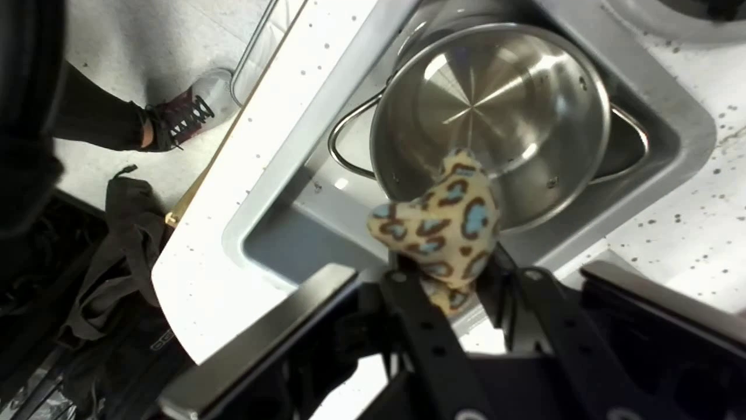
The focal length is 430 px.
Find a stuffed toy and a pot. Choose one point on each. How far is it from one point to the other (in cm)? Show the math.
Stuffed toy: pixel (449, 227), depth ≈ 13.5 cm
Pot: pixel (495, 111), depth ≈ 25.9 cm
Gap across the image ≈ 8.2 cm
Depth gap = 25.9 - 13.5 = 12.4 cm
Total distance = sqrt(gap across the image^2 + depth gap^2) = sqrt(8.2^2 + 12.4^2) = 14.9 cm
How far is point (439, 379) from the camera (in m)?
0.080
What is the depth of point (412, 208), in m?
0.140
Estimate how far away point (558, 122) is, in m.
0.242
